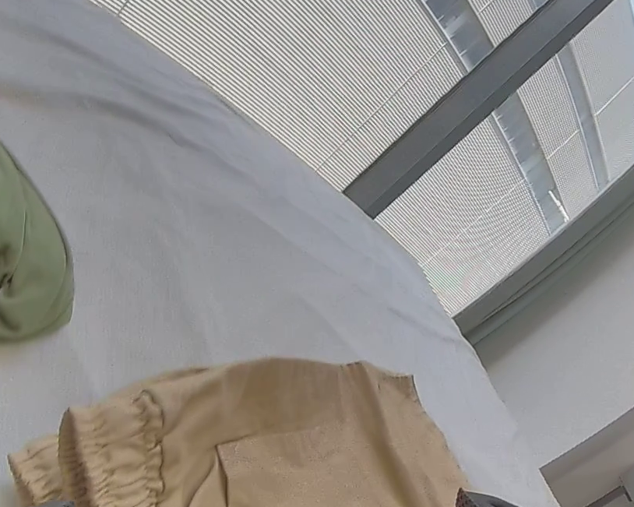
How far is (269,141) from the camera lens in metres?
1.065

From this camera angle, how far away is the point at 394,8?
1.192 metres

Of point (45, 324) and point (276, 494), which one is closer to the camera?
point (45, 324)

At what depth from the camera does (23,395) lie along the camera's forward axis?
0.475ft

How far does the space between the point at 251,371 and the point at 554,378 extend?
2085mm

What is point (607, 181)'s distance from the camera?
190.1cm

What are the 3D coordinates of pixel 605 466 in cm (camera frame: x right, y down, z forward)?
(164.7, 111.3, 182.2)

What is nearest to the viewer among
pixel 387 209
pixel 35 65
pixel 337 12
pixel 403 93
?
pixel 35 65

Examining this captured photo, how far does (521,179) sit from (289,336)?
1.698 meters

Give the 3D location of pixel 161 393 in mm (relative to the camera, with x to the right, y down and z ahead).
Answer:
(-54, 49, 129)

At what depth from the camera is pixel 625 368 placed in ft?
5.314

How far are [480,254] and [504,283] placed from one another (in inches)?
8.42

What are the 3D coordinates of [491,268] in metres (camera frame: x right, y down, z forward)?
(0.890, 0.062, 2.014)

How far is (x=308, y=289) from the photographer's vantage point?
50.2cm

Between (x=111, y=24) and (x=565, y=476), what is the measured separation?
9.187 ft

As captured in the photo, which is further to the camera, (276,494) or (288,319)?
(288,319)

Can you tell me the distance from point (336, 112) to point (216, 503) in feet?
4.460

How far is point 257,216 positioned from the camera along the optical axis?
544mm

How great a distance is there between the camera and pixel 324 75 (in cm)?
126.5

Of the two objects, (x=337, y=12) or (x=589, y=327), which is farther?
(x=589, y=327)

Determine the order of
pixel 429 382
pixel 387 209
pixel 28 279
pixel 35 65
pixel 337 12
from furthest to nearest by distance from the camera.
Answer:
pixel 387 209 > pixel 337 12 > pixel 429 382 > pixel 35 65 > pixel 28 279

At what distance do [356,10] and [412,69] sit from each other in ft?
1.008

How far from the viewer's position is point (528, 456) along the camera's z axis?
0.916 meters
